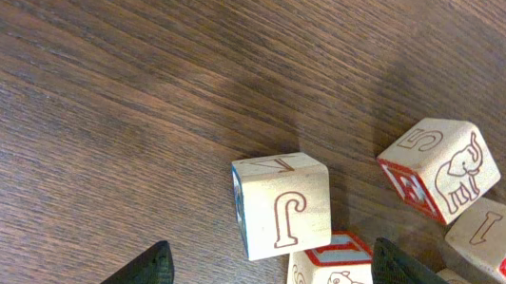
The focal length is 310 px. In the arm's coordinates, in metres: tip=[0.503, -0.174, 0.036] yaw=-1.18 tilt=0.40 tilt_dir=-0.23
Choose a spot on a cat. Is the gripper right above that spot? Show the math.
Cat: at (336, 280)
Going straight down, the gripper lands at: (259, 232)
Gap right in the image ≈ 0.032 m
Gap up in the image ≈ -0.024 m
Image right, in the arm's axes = (cos(yaw), sin(yaw)) = (cos(-1.18), sin(-1.18)) = (0.381, -0.925)
Image up, in the arm's axes = (-sin(yaw), cos(yaw)) = (0.925, 0.381)
Move = gap right × image right + gap up × image up = 0.032 × (0.381, -0.925) + (-0.024) × (0.925, 0.381) = (-0.010, -0.039) m
Goal = tip + move = (0.503, -0.174) + (-0.010, -0.039) = (0.493, -0.213) m
Length of the move = √((-0.010)² + (-0.039)²) = 0.040 m
Lined up (within 0.02 m)? 0.040 ≥ 0.02, so no
